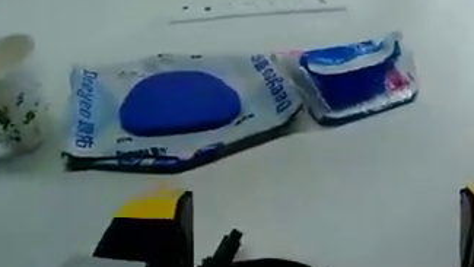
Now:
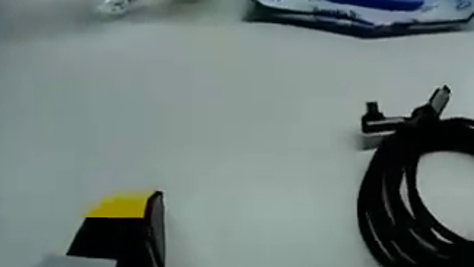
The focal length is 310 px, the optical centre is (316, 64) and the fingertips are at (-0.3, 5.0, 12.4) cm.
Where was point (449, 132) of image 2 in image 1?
out of view
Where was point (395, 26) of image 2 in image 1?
[200, 156]
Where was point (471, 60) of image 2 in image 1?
[292, 172]
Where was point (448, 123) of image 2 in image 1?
[245, 264]
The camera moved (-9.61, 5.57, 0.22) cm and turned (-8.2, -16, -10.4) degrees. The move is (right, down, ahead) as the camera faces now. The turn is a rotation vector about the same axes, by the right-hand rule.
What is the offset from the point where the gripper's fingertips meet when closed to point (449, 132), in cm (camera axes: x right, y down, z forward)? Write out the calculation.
Same point in image 1: out of view, so can't triangulate
Depth by eye ≈ 17.2 cm
Right of the camera ≈ 8.1 cm
Down from the camera ≈ 4.1 cm
From the fingertips = (right, down, depth) - fingertips = (8.1, 4.1, 17.2) - (-0.3, 5.0, 12.4) = (8.4, -0.9, 4.8) cm
Between the fingers? no
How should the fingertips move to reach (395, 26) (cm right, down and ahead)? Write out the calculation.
Same point in image 1: (200, 156)
Lens distortion: too large to triangulate
Depth by eye ≈ 24.1 cm
Right of the camera ≈ 6.3 cm
Down from the camera ≈ -3.0 cm
From the fingertips = (right, down, depth) - fingertips = (6.3, -3.0, 24.1) - (-0.3, 5.0, 12.4) = (6.6, -8.0, 11.7) cm
Between the fingers? no
